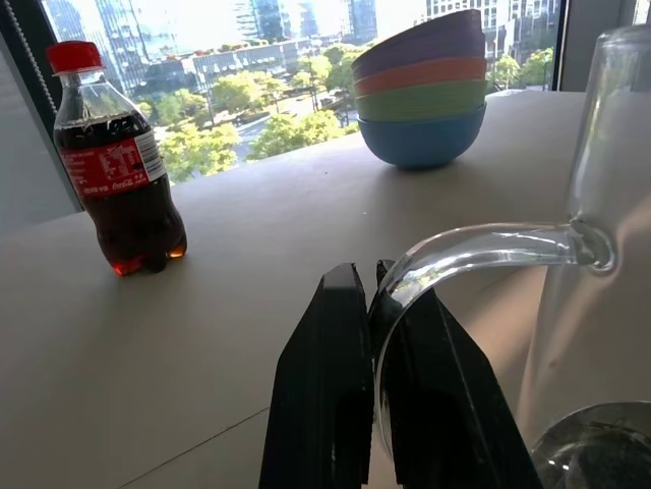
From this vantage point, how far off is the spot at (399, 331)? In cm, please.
That's 7.0cm.
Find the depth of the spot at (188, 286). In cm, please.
The depth is 26.4cm.
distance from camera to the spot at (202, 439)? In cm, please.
I'd estimate 15.2cm.
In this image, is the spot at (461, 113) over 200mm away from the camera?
yes
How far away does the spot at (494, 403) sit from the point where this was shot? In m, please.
0.061m, roughly.
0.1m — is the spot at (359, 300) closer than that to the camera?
yes
